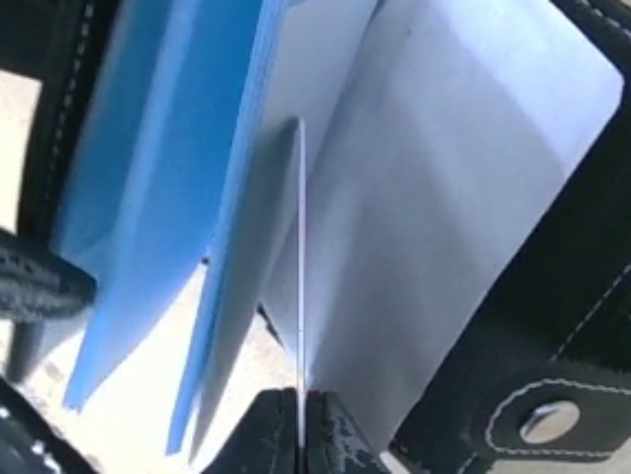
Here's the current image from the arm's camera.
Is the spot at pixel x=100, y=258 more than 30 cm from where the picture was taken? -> no
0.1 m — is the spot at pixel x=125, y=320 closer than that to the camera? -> no
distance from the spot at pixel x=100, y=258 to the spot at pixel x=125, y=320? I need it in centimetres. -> 1.7 cm
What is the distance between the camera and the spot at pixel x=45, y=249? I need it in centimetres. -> 15.0 cm
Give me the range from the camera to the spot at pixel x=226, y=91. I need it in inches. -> 5.8 in
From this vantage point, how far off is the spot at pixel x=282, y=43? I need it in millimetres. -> 140 mm
